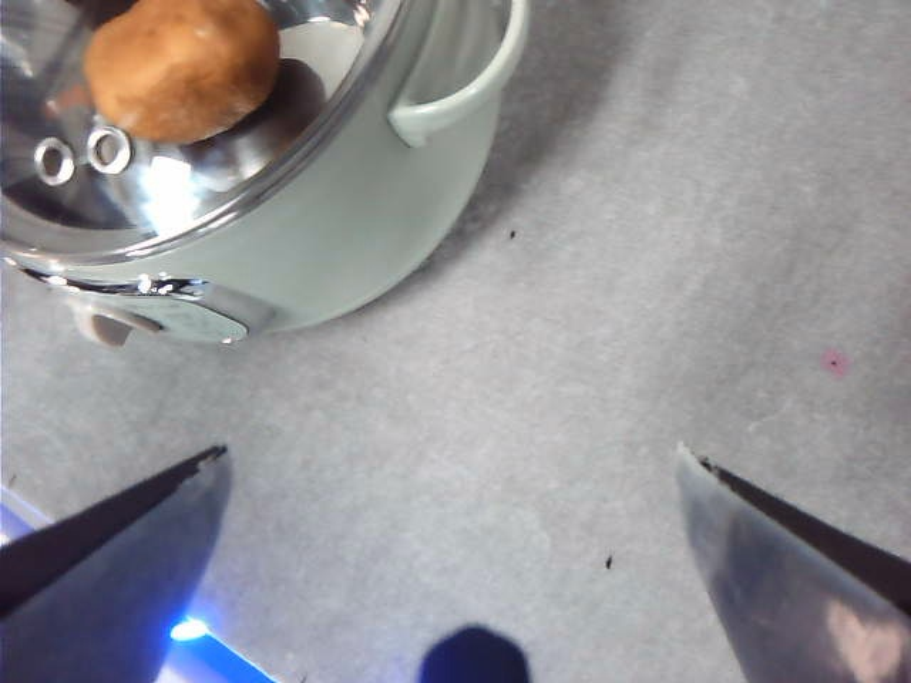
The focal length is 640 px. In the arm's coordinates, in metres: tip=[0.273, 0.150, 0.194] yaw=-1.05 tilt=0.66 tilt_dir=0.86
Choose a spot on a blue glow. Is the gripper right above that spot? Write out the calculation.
Blue glow: at (187, 629)
Going straight down, the gripper lands at: (558, 485)
Gap right in the picture: about -0.002 m
Gap up in the picture: about -0.018 m
Picture right, in the arm's axes = (cos(yaw), sin(yaw)) = (cos(-1.05), sin(-1.05)) = (0.498, -0.867)
Picture up, in the arm's axes = (-sin(yaw), cos(yaw)) = (0.867, 0.498)
Move = gap right * picture right + gap up * picture up = -0.002 * (0.498, -0.867) + (-0.018) * (0.867, 0.498) = (-0.017, -0.007) m
Target = tip + move = (0.273, 0.150) + (-0.017, -0.007) = (0.256, 0.143) m
Distance to move = sqrt((-0.017)^2 + (-0.007)^2) = 0.018 m
Lined up (within 0.02 m)? 0.018 < 0.02, so yes
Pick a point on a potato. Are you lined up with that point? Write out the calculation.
Potato: at (180, 64)
Going straight down, the gripper lands at: (558, 485)
Gap right in the picture: about -0.146 m
Gap up in the picture: about 0.174 m
Picture right, in the arm's axes = (cos(yaw), sin(yaw)) = (cos(-1.05), sin(-1.05)) = (0.498, -0.867)
Picture up, in the arm's axes = (-sin(yaw), cos(yaw)) = (0.867, 0.498)
Move = gap right * picture right + gap up * picture up = -0.146 * (0.498, -0.867) + 0.174 * (0.867, 0.498) = (0.078, 0.213) m
Target = tip + move = (0.273, 0.150) + (0.078, 0.213) = (0.351, 0.363) m
Distance to move = sqrt(0.078^2 + 0.213^2) = 0.227 m
Lined up (within 0.02 m)? 0.227 >= 0.02, so no
